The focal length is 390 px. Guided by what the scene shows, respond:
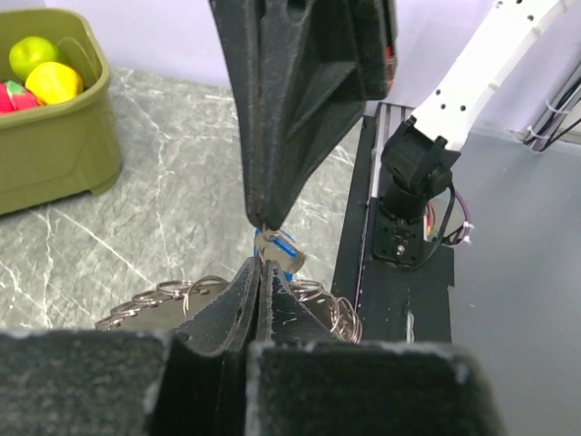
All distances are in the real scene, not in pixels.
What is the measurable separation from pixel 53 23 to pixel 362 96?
60.7 centimetres

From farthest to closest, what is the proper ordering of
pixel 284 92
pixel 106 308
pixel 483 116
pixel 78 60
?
pixel 483 116 → pixel 78 60 → pixel 106 308 → pixel 284 92

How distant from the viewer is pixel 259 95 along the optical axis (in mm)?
143

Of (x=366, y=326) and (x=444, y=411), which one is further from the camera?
(x=366, y=326)

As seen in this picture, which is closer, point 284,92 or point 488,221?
point 284,92

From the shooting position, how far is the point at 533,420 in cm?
41.0

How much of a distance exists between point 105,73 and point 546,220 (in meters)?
0.67

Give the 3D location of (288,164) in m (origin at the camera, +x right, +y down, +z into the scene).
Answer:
(-0.001, -0.021, 0.152)

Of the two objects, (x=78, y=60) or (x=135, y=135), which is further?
(x=135, y=135)

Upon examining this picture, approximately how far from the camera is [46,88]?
52.4 cm

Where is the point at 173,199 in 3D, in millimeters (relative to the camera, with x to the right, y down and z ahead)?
(-174, -28, 568)

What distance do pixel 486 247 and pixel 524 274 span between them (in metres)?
0.06

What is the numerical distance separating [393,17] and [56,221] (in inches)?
20.43

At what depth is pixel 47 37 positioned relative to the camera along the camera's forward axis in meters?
0.58

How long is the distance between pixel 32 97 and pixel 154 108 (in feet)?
0.89

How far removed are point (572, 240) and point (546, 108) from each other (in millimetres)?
257

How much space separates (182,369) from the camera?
0.04 meters

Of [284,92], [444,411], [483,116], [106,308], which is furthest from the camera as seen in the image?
[483,116]

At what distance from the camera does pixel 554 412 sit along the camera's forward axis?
1.371 feet

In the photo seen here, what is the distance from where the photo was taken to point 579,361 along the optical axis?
0.46 metres

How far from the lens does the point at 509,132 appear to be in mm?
756

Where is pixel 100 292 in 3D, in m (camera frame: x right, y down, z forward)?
(-0.231, 0.091, 0.459)

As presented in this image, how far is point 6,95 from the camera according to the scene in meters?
0.43
